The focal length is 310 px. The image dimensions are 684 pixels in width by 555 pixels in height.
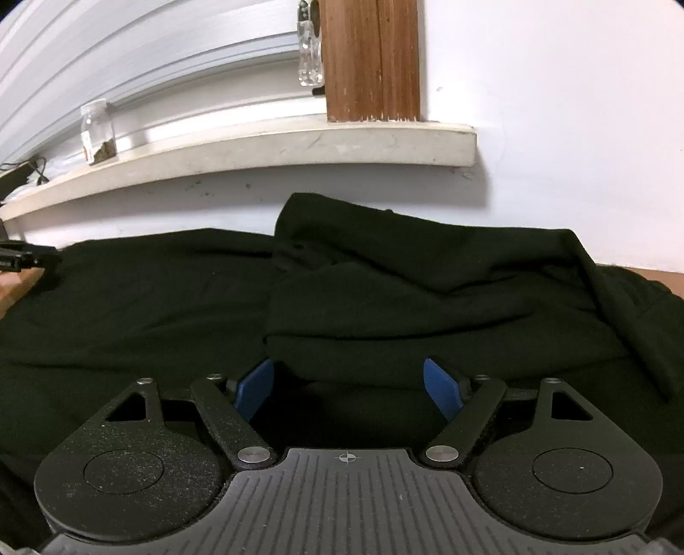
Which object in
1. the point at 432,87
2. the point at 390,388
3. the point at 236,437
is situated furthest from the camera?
the point at 432,87

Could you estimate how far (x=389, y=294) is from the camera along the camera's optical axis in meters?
0.172

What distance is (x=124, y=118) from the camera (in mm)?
320

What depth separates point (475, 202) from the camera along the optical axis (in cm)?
24.3

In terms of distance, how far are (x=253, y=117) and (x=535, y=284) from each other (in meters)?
0.306

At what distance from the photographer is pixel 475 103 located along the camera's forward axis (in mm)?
199

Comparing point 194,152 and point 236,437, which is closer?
point 236,437

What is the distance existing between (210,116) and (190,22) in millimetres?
119

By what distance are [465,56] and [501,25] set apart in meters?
0.041

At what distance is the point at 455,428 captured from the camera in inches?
2.56

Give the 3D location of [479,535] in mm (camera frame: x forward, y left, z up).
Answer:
(35, -20, -39)

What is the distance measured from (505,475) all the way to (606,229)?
11.28 inches

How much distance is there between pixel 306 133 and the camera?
0.206 metres

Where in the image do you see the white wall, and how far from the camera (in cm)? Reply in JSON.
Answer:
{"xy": [555, 128], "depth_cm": 19.3}

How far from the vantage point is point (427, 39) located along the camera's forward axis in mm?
177

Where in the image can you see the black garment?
(150, 307)

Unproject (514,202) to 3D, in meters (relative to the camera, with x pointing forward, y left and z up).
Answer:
(0.235, -0.137, 0.065)

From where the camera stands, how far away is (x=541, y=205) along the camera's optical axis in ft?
0.756
